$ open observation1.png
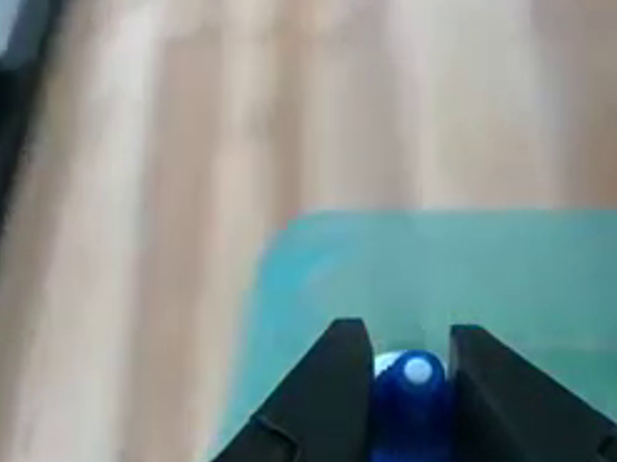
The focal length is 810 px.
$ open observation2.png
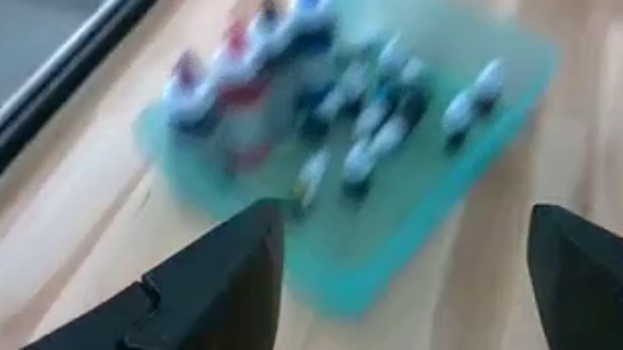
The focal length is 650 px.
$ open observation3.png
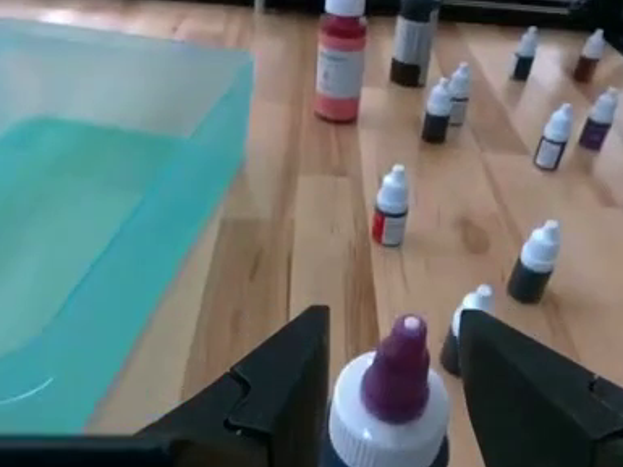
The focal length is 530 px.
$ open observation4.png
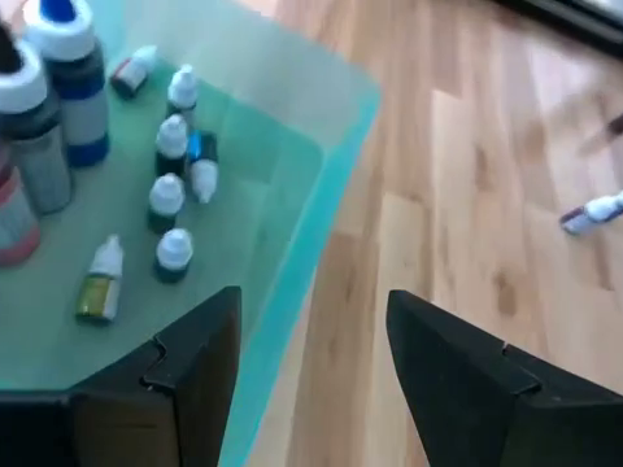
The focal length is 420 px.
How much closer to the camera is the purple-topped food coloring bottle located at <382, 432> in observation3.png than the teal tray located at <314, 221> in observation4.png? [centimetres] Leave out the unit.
20.2
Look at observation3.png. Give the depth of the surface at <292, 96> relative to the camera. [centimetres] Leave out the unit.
44.9
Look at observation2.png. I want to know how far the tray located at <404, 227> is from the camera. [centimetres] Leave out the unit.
44.5
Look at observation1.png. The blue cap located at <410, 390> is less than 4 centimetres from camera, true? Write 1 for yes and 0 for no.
0
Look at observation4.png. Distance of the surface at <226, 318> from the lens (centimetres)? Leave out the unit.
8.4
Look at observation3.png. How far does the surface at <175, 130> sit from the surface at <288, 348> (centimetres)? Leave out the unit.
31.9
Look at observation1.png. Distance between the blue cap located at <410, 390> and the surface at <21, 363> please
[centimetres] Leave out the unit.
26.8
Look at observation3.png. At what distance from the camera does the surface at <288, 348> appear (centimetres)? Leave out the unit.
8.4
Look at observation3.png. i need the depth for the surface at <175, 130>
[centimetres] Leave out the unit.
37.7
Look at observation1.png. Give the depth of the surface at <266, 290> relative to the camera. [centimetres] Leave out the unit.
31.7
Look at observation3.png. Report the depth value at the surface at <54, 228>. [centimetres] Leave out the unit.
30.4
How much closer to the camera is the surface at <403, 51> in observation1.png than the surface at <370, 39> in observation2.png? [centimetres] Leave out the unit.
18.7
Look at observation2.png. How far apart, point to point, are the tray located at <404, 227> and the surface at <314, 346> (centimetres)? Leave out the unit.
10.4
